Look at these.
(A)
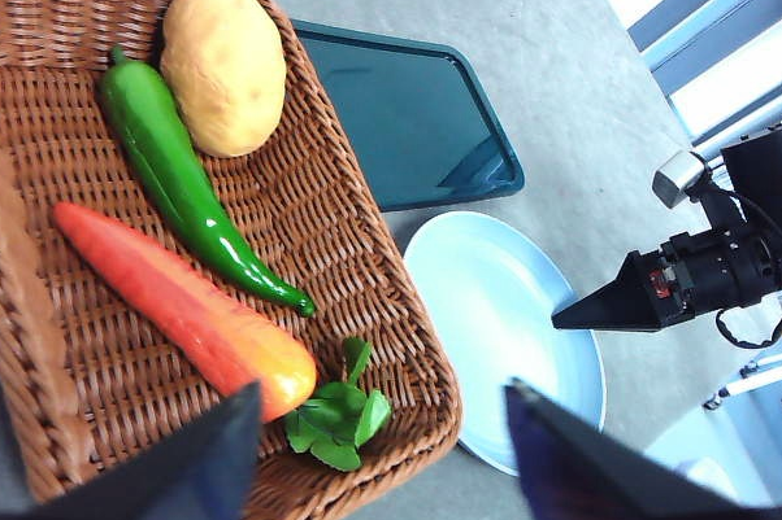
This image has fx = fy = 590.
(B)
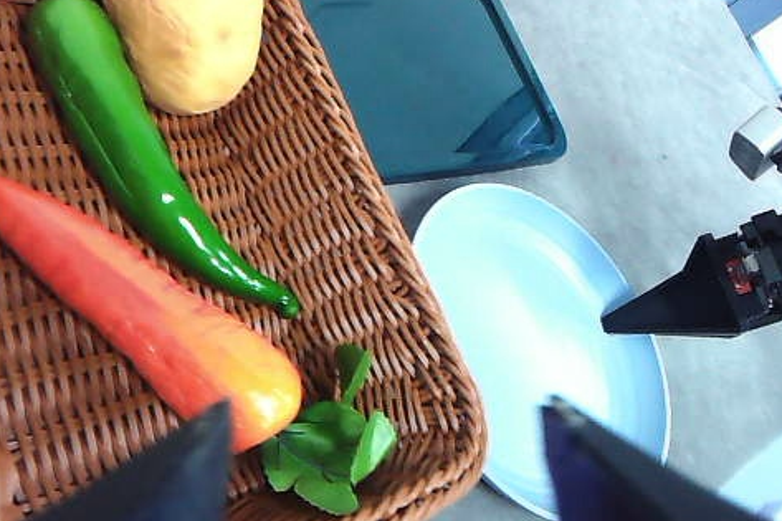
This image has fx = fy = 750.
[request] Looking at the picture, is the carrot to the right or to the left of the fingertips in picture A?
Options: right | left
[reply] left
